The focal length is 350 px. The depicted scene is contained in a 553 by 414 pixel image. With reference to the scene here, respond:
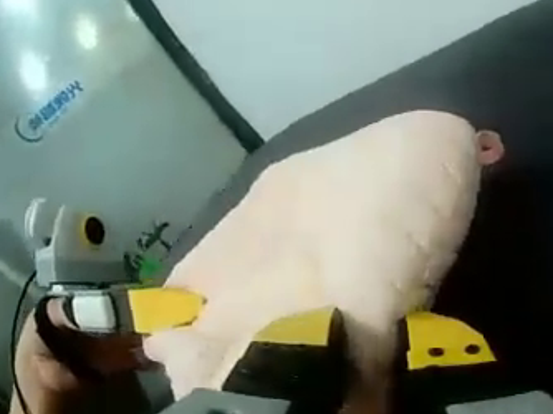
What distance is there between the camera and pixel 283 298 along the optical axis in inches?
5.26

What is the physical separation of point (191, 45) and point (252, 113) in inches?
11.97

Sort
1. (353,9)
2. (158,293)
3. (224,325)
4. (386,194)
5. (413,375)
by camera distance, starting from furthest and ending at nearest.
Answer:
1. (353,9)
2. (158,293)
3. (224,325)
4. (386,194)
5. (413,375)

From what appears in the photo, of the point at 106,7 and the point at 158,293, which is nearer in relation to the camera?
the point at 158,293

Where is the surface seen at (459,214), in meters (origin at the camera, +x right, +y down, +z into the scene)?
(0.068, 0.004, 0.120)

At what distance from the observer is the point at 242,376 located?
7.9 cm

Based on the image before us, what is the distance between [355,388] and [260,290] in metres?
0.063

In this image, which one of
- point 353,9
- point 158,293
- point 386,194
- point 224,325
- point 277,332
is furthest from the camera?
point 353,9

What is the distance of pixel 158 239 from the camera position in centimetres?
102.5

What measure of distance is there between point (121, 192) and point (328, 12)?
756 mm

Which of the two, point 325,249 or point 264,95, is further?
point 264,95

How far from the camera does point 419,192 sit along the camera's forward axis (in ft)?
0.400

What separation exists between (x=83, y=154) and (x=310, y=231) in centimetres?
98.5

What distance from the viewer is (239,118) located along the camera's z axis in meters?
1.143

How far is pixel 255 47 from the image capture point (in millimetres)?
841

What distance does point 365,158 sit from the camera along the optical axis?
0.146 m

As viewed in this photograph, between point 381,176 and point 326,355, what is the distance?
76 mm

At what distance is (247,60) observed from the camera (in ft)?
2.958

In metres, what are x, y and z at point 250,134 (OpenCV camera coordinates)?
(-0.090, -0.237, 1.162)

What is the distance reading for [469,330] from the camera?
87mm

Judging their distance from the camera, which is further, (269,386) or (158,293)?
(158,293)

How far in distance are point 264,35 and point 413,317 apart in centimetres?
82.7

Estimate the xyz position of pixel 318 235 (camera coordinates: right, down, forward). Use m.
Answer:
(0.017, 0.012, 0.139)
